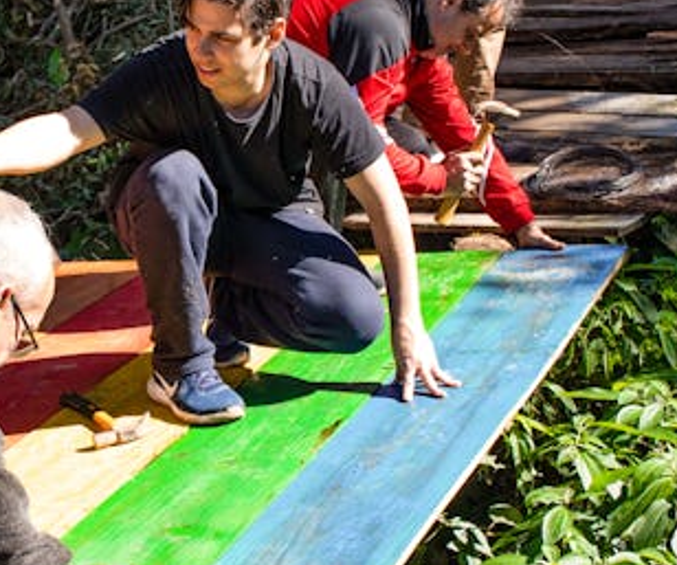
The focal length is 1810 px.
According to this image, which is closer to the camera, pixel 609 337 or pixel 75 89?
pixel 609 337

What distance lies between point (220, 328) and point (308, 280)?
0.33m

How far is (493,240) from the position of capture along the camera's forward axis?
19.4 ft

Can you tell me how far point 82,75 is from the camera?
297 inches

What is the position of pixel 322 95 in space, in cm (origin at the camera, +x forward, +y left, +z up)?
(416, 4, 43)

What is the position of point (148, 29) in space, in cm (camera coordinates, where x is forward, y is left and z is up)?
(809, 86, 114)

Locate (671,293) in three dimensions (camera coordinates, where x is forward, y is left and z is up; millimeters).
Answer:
(5587, -1016, -33)

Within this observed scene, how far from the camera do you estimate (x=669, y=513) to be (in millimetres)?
4047

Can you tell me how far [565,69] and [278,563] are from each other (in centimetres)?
483

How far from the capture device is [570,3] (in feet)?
30.0

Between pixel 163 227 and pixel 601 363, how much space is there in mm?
1703

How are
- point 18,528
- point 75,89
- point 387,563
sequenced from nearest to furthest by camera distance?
point 18,528 < point 387,563 < point 75,89

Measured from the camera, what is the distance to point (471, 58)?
6.39 meters

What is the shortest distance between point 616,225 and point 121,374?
2050mm

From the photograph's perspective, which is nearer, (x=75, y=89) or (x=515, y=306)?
(x=515, y=306)

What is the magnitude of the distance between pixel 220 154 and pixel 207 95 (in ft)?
0.55

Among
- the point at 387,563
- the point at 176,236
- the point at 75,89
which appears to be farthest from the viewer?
the point at 75,89

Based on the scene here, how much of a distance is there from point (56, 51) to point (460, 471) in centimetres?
428

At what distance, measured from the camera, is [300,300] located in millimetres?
4440

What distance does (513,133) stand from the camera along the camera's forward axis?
23.2ft

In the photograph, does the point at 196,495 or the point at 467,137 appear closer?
the point at 196,495

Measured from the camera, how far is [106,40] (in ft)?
26.6

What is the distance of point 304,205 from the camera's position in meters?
4.61
